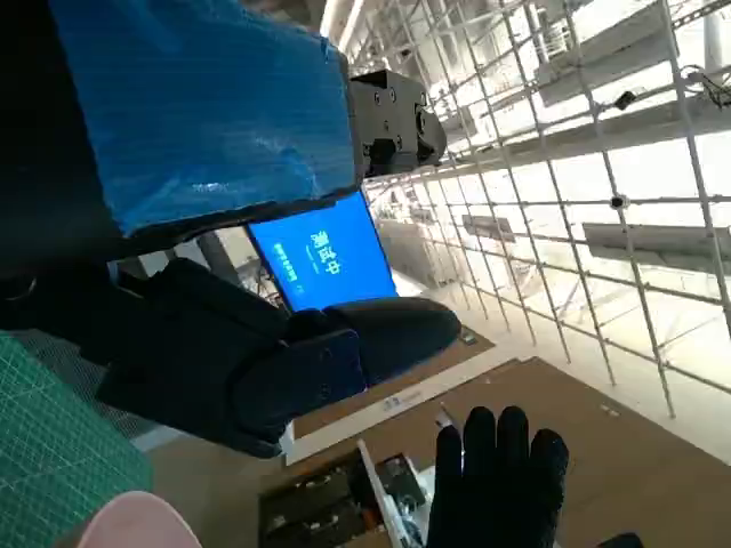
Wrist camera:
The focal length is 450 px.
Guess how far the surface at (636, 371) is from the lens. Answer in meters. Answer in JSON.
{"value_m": 3.15}
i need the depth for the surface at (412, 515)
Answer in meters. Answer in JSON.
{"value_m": 2.60}
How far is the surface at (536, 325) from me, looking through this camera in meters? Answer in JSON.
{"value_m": 4.15}
